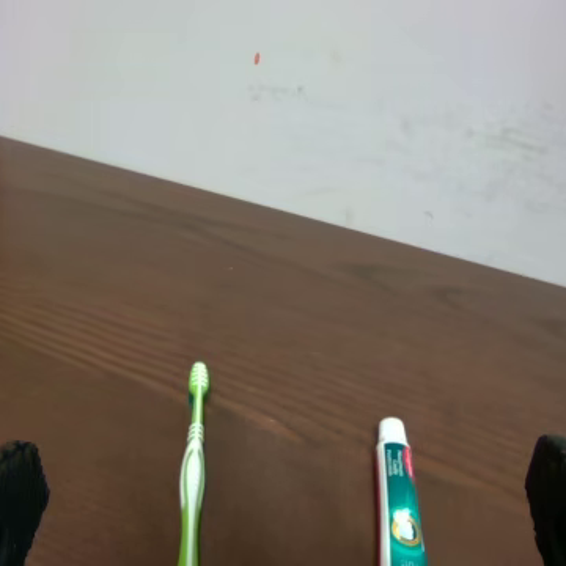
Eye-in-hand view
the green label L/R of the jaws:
right
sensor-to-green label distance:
27 cm
